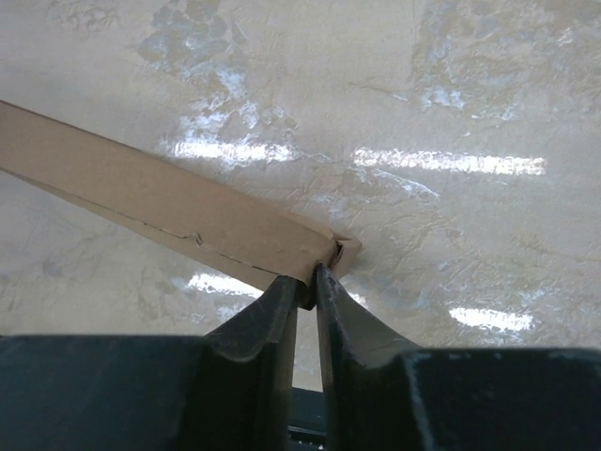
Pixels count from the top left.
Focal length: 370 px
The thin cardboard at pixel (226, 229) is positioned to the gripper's left.
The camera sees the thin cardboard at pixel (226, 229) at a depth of 15.0 cm.
